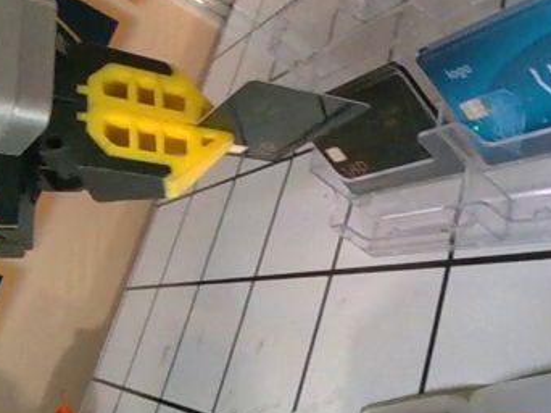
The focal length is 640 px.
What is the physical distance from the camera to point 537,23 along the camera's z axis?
0.205 meters

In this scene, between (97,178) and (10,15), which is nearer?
(10,15)

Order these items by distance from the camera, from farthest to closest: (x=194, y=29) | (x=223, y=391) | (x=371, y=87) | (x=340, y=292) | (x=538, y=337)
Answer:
(x=194, y=29) > (x=223, y=391) > (x=340, y=292) > (x=371, y=87) > (x=538, y=337)

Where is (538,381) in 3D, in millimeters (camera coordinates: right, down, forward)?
(92, 61, 210)

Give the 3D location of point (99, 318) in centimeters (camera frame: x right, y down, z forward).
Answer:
(-20.9, 13.5, 79.6)

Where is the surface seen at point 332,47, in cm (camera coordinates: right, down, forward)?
(4.7, -12.7, 50.9)

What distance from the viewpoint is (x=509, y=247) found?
0.267 m

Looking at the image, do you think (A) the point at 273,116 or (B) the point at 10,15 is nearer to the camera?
(B) the point at 10,15

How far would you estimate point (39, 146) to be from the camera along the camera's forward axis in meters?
0.251

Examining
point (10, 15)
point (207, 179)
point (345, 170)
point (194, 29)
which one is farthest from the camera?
point (194, 29)

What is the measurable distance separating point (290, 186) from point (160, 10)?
51.0 cm

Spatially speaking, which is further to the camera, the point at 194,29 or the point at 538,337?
the point at 194,29

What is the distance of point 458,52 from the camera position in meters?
0.236

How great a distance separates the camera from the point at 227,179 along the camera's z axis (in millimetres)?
600

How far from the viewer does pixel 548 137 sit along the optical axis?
0.231 m

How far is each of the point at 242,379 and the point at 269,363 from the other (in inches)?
1.27

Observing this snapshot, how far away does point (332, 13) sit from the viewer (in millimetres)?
539

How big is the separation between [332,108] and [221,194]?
33.7 cm

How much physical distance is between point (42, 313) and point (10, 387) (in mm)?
86

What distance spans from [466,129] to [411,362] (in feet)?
0.367

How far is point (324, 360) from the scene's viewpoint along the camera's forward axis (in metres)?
0.352

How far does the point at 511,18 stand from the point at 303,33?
15.12 inches

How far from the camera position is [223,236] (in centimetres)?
55.3
